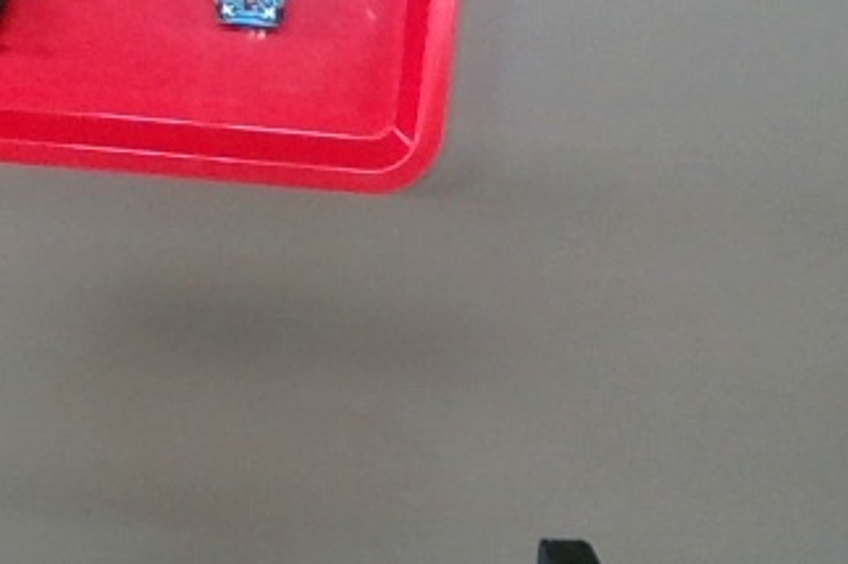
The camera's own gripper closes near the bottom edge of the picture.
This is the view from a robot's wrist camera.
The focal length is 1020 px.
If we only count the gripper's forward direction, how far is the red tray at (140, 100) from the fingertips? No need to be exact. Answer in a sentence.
That'd be 414 millimetres.

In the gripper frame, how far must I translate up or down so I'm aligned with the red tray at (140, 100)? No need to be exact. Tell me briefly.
A correction of 69 millimetres up.

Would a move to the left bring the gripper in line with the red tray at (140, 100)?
Yep

